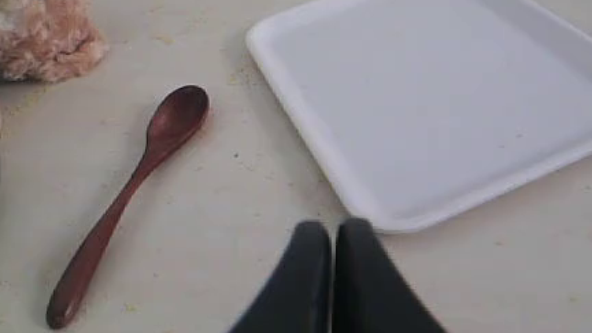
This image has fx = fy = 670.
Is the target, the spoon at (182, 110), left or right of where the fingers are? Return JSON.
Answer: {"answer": "left"}
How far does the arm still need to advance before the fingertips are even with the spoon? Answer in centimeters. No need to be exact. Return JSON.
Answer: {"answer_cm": 32}
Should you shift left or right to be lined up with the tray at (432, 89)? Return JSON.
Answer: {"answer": "right"}
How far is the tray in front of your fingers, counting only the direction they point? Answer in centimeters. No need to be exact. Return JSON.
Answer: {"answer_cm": 31}
